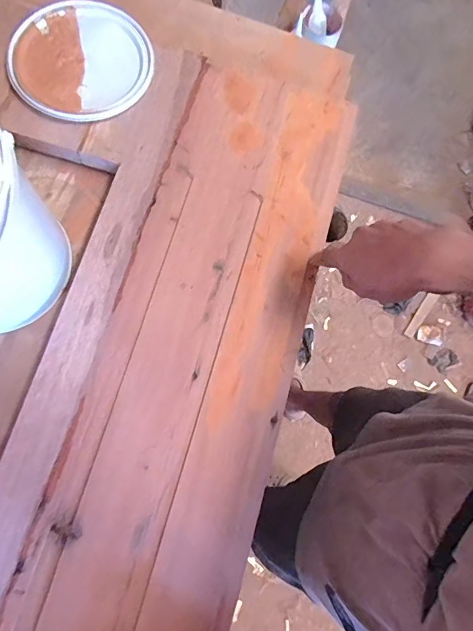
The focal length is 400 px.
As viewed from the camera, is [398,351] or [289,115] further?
[398,351]

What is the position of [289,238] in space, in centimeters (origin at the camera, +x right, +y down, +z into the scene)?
(6.4, -9.3, 48.7)

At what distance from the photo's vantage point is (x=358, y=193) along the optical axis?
5.506 ft

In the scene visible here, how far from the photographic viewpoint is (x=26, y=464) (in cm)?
39.2

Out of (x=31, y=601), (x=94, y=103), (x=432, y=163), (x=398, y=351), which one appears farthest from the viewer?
(x=432, y=163)

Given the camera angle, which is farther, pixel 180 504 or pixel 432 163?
pixel 432 163

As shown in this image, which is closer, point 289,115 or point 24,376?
point 24,376

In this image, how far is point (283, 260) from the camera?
1.569 ft

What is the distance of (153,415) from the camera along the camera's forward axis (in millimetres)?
426

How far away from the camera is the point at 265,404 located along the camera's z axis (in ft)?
1.455

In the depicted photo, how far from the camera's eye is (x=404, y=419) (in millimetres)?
560

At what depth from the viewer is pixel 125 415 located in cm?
42.4

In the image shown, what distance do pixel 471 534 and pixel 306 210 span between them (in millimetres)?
375

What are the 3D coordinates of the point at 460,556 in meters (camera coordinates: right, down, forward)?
(0.184, 0.199, 0.324)

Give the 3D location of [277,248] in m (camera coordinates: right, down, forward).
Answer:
(0.049, -0.079, 0.482)

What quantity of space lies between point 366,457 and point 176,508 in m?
0.261

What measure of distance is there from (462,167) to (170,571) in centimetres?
200.9

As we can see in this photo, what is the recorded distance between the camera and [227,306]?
46.1cm

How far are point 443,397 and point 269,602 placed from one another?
1.060m

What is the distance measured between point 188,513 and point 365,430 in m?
0.314

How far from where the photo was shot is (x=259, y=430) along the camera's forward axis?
43.5 cm

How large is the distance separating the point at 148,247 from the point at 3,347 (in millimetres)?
200

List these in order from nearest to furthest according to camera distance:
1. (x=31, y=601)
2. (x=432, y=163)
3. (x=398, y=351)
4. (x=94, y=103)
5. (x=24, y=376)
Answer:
(x=31, y=601)
(x=24, y=376)
(x=94, y=103)
(x=398, y=351)
(x=432, y=163)
